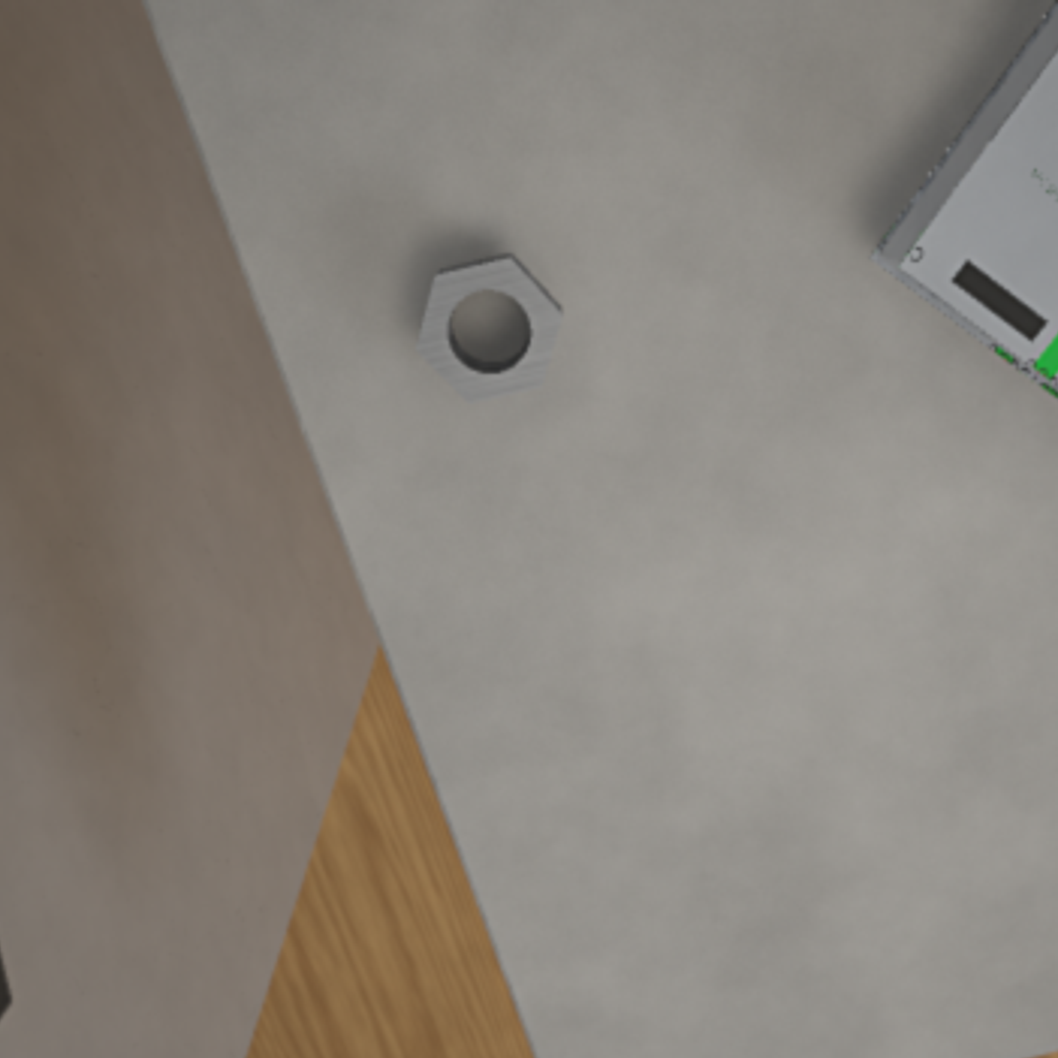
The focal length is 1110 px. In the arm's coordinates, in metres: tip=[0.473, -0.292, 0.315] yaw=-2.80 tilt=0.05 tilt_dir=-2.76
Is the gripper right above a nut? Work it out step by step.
Nut: pixel (471, 369)
Spot straight below the gripper: (544, 370)
Offset right in the picture ≈ -0.021 m
Offset up in the picture ≈ 0.004 m
Picture right, in the arm's axes = (cos(yaw), sin(yaw)) = (cos(-2.80), sin(-2.80)) = (-0.942, -0.335)
Picture up, in the arm's axes = (-sin(yaw), cos(yaw)) = (0.335, -0.942)
Move = offset right · picture right + offset up · picture up = -0.021 · (-0.942, -0.335) + 0.004 · (0.335, -0.942) = (0.021, 0.003) m
Goal = tip + move = (0.473, -0.292) + (0.021, 0.003) = (0.494, -0.289) m
Length of the move = √(0.021² + 0.003²) = 0.021 m
Lined up (within 0.02 m)? 0.021 ≥ 0.02, so no
